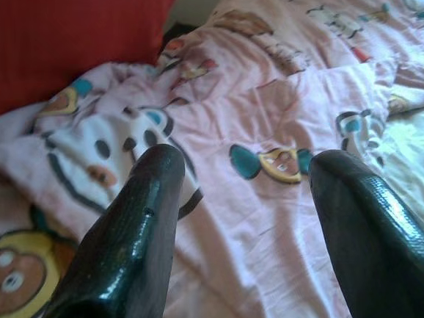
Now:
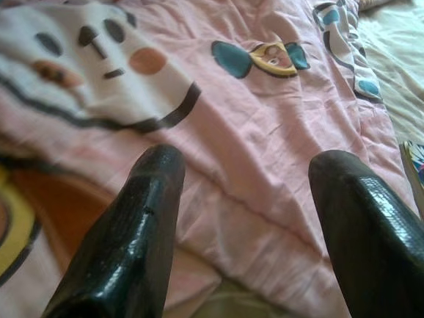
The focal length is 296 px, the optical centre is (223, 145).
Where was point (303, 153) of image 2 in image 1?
[287, 257]
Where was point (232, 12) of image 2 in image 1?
[260, 114]
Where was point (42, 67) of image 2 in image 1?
[92, 170]
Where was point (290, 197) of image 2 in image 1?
[257, 300]
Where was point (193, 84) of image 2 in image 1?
[198, 190]
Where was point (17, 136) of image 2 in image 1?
[63, 222]
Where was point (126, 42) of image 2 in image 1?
hidden
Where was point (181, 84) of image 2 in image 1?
[188, 189]
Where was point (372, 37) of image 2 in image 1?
[400, 142]
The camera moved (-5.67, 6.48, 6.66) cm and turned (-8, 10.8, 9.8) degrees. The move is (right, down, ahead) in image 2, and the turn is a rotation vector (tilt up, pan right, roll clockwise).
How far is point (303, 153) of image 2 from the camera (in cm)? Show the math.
Same point in image 1: (287, 257)
Lens distortion: small
Without the rotation = (287, 257) rotated by (8, -10.8, -9.8) degrees = (243, 203)
Shift in x = 243 - 303 = -60 px
Pixels from centre = 243 - 223 = 20 px
Depth = (focal length * move right - pixels from centre * move ahead) / shift = (296 * (-5.67) - 20 * 6.66) / (-60) = (-1678.32 - 133.2) / (-60) = -1811.52 / (-60) = 30.2 cm
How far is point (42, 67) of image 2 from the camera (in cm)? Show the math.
Same point in image 1: (92, 170)
Lens distortion: small
Without the rotation = (92, 170) rotated by (8, -10.8, -9.8) degrees = (23, 158)
Shift in y = 158 - 67 = 91 px
Pixels from centre = 158 - 145 = 13 px
Depth = (focal length * move down - pixels from centre * move ahead) / shift = (296 * 6.48 - 13 * 6.66) / 91 = (1918.08 - 86.58) / 91 = 1831.5 / 91 = 20.1 cm
